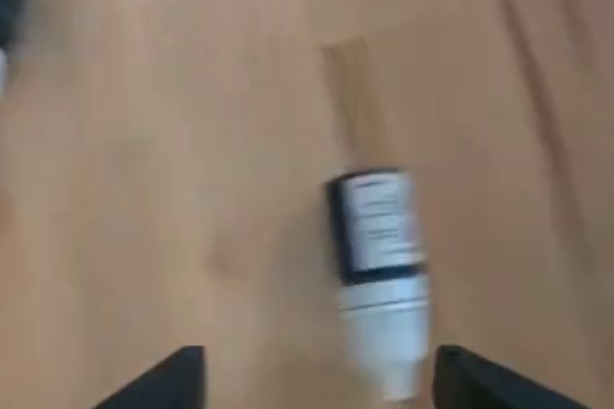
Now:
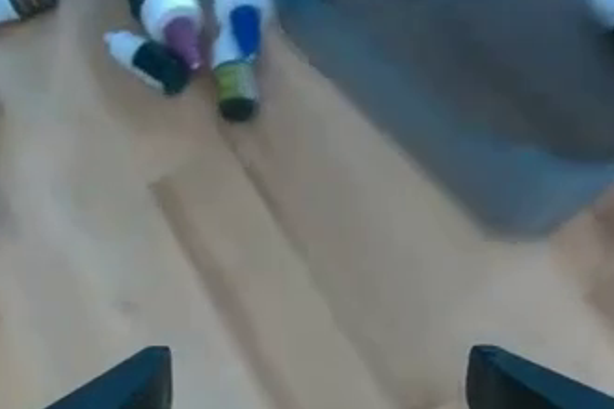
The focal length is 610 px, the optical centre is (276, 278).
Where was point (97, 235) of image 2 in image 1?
[206, 117]
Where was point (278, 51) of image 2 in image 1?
out of view
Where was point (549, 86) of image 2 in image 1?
out of view
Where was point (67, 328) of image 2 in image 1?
[118, 273]
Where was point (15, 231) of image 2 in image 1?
[67, 66]
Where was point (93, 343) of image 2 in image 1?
[156, 315]
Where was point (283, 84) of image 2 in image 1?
out of view
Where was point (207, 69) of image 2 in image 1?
out of view
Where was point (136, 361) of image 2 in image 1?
on the gripper
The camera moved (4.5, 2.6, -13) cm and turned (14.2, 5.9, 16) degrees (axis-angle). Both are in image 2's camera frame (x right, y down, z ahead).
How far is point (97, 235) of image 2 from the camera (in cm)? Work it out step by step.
In image 1: (206, 117)
Lens distortion: small
With the camera's turn undone = (206, 117) rotated by (-14.2, -5.9, -16) degrees = (124, 302)
Shift in y = 302 − 235 = 67 px
Pixels from centre = 302 − 278 = 24 px
Depth = (focal length × move down − pixels from centre × move ahead) / shift = (610 × 2.6 − 24 × (-13)) / 67 = (1586 − (-312)) / 67 = 1898 / 67 = 28.3 cm
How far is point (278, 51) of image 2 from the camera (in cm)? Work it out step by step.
In image 1: out of view, so can't triangulate
Depth by eye ≈ 30.7 cm
